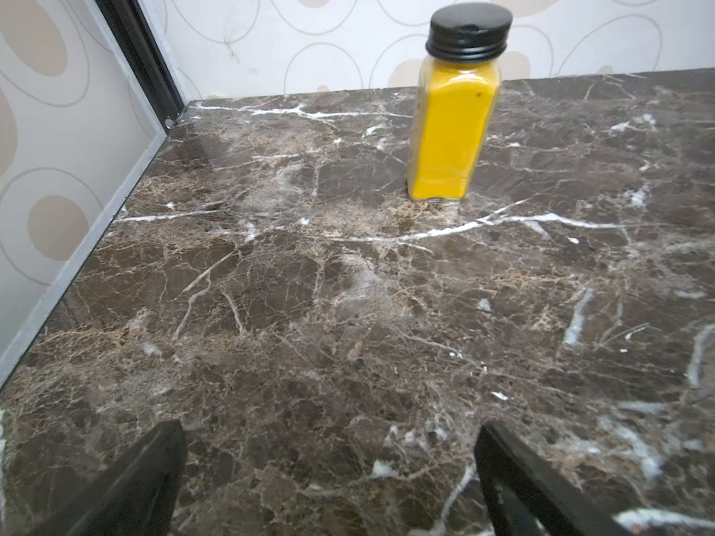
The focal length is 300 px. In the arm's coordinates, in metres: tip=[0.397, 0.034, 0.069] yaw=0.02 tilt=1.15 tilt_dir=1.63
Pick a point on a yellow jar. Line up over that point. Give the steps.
Yellow jar: at (454, 135)
Going straight down, the gripper lands at: (341, 467)
Gap right in the image ≈ 0.081 m
Gap up in the image ≈ 0.159 m
Image right, in the arm's axes = (cos(yaw), sin(yaw)) = (cos(0.02), sin(0.02)) = (1.000, 0.020)
Image up, in the arm's axes = (-sin(yaw), cos(yaw)) = (-0.020, 1.000)
Move = gap right × image right + gap up × image up = 0.081 × (1.000, 0.020) + 0.159 × (-0.020, 1.000) = (0.078, 0.161) m
Goal = tip + move = (0.397, 0.034) + (0.078, 0.161) = (0.475, 0.195) m
Length of the move = √(0.078² + 0.161²) = 0.179 m
Already lined up (within 0.02 m)? 0.179 ≥ 0.02, so no
